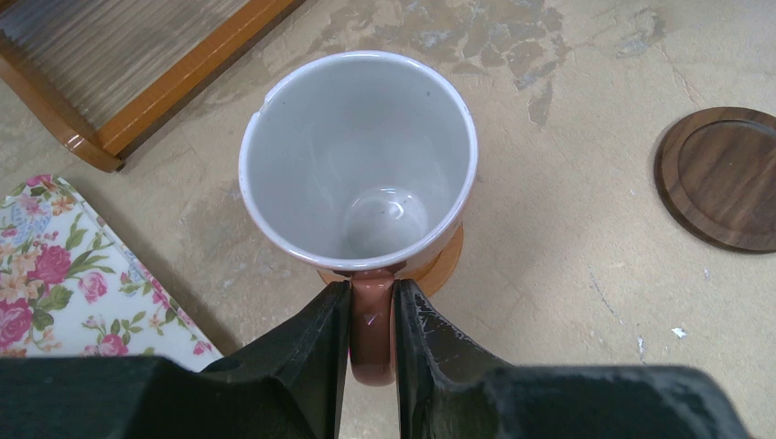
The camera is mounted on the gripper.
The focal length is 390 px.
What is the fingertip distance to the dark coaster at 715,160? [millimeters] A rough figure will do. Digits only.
219
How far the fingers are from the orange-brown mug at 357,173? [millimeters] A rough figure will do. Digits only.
70
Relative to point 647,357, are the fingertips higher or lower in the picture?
Higher
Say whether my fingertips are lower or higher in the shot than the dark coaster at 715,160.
Lower
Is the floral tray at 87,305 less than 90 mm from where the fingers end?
No
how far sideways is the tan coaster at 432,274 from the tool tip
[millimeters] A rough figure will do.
29 right
